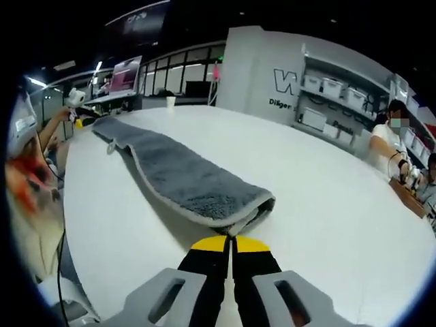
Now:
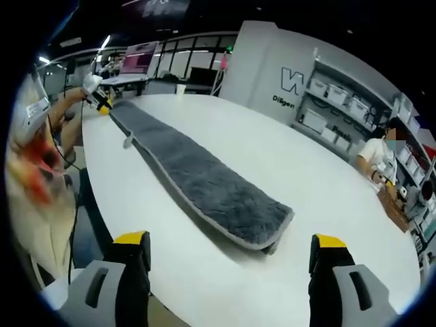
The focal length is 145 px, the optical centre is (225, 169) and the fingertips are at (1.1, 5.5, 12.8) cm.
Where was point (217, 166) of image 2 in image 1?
[190, 157]
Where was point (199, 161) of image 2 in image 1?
[172, 154]
